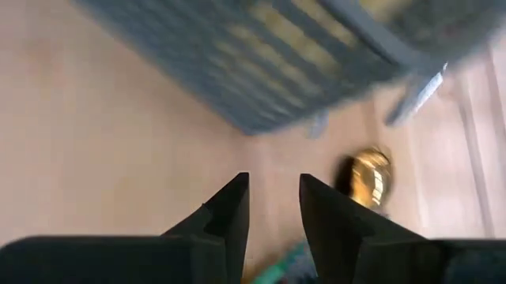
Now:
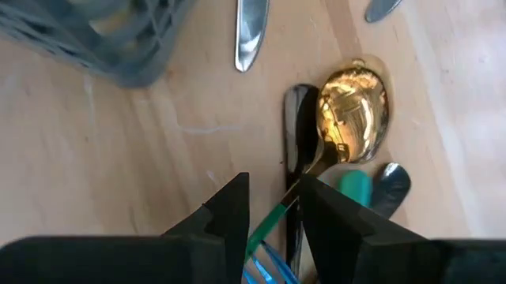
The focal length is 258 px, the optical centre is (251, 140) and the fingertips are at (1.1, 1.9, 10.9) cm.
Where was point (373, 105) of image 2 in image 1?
[382, 176]
